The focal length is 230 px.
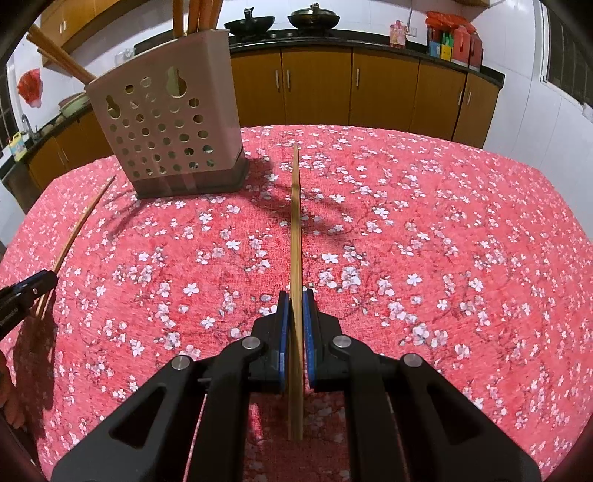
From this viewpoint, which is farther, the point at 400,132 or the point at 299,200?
the point at 400,132

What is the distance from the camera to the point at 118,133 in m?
0.145

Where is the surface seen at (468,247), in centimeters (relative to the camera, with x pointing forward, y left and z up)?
(15.1, -14.3, -0.5)

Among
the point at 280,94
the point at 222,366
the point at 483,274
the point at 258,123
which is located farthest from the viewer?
the point at 258,123

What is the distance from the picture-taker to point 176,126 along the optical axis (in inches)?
5.84

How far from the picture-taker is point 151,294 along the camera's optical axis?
134 mm

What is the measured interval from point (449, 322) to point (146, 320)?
0.641 ft

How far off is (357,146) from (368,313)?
206mm

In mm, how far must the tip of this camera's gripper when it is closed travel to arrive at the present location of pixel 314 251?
41

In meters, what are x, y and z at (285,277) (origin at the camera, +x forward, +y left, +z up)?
(0.142, 0.006, -0.023)

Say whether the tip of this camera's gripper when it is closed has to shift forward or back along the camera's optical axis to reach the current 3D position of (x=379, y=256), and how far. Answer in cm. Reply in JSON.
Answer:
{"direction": "forward", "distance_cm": 2.1}

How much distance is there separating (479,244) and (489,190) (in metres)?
0.122

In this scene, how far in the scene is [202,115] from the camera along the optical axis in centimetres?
14.4

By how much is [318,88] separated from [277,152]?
110.8 cm

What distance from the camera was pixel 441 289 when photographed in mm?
129

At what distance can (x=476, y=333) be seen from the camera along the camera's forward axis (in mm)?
105

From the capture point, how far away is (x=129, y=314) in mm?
123

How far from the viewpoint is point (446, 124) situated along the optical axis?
1.162 metres

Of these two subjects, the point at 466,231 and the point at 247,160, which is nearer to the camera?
the point at 466,231

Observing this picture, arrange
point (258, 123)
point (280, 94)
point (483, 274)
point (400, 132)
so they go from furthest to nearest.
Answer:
point (258, 123), point (280, 94), point (400, 132), point (483, 274)

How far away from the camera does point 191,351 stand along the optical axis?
0.363 feet

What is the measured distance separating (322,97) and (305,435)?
1.365m

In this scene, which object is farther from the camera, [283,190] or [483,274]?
[283,190]

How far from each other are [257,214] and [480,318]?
186mm

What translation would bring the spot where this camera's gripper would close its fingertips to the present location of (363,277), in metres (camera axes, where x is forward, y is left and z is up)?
(0.011, -0.042, 0.014)

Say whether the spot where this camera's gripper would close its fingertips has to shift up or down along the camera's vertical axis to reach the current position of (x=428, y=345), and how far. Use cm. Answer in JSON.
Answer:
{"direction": "down", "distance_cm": 2.4}

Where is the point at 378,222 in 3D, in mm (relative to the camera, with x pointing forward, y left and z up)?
(172, -64, 15)
